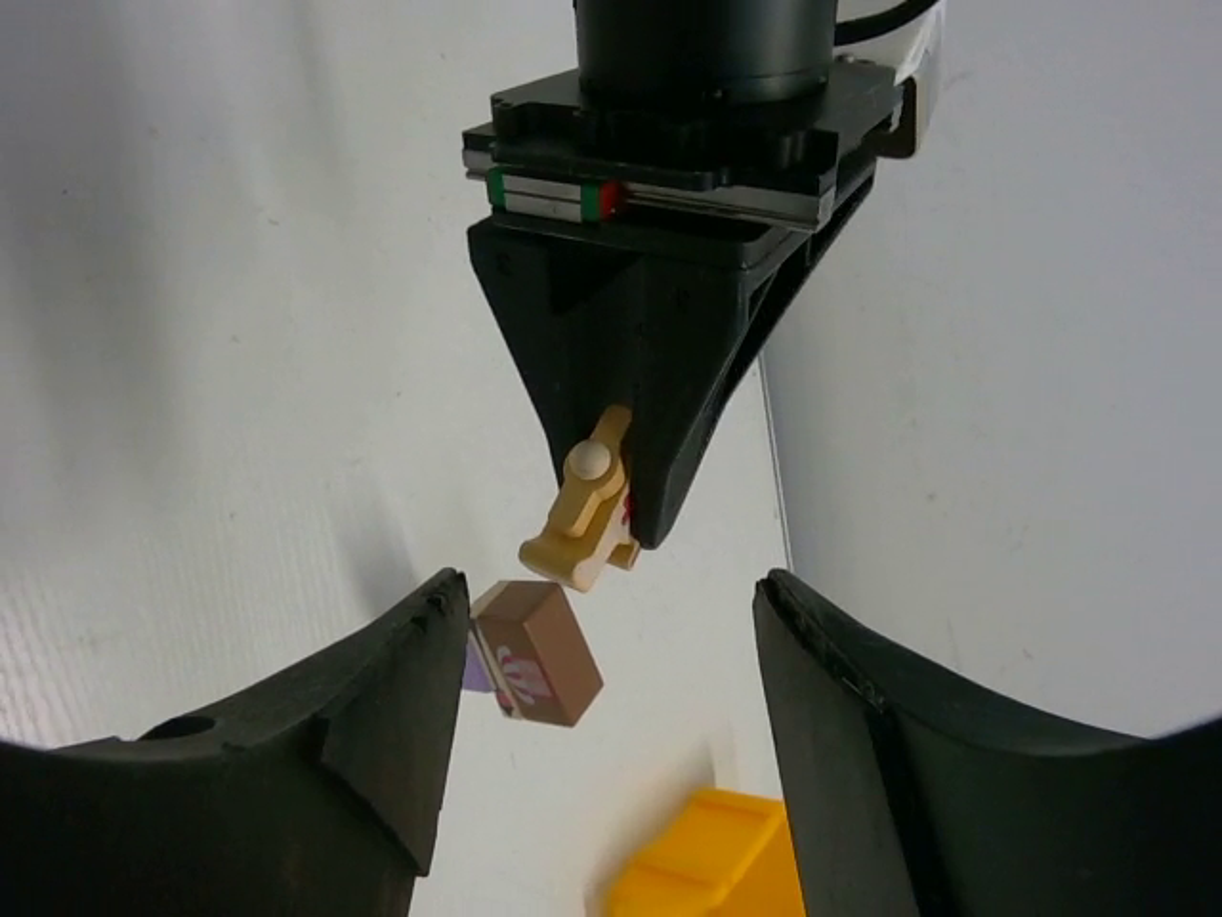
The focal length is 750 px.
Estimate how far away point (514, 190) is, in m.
0.153
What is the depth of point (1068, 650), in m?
0.684
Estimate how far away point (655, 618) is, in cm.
57.5
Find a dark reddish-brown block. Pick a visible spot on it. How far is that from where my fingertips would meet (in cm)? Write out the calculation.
Where the fingertips would meet: at (610, 582), depth: about 14.9 cm
Dark reddish-brown block: at (537, 650), depth: about 31.9 cm
Forward = object depth - fingertip depth = 31.9 - 14.9 = 17.0 cm
Right of the fingertips: about -3.3 cm
Down from the fingertips: about 5.6 cm
Straight-line distance = sqrt(forward^2 + right^2 + down^2) = sqrt(17.0^2 + (-3.3)^2 + 5.6^2) = 18.2 cm
